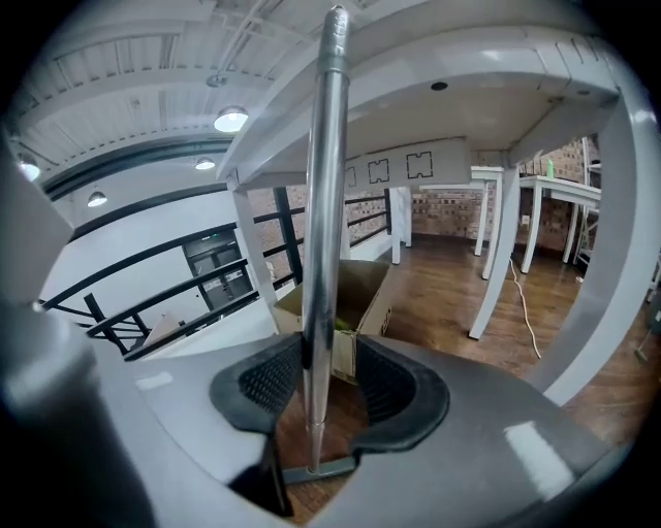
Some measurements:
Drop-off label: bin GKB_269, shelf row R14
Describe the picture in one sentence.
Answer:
A fisheye view past a gripper's black pads shows an upright metal pole, with an open cardboard box, white tables, black railings and a brick-patterned wall behind it.
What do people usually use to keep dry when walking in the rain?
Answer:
An umbrella or raincoat
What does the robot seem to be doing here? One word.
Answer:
Grasping
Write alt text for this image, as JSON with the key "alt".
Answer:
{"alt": "Wrist camera view of a gripper with black pads around a shiny metal pole, under white tables in a room with a wooden floor"}
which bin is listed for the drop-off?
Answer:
Bin GKB_269
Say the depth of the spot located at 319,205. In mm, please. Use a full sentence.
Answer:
The photo places the spot located at 319,205 at a depth of 77 millimetres.
